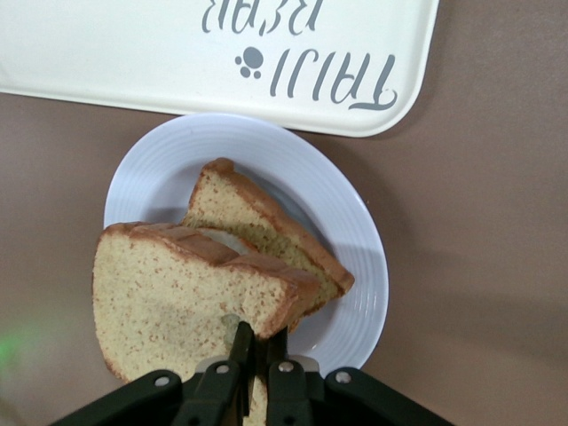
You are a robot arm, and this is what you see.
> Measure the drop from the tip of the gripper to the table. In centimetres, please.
9.6
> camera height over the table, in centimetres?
22.3
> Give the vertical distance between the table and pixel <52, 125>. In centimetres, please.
0.0
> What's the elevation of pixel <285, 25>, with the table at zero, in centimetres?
0.0
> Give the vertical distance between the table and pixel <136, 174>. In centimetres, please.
3.3
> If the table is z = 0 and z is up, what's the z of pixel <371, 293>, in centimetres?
3.2
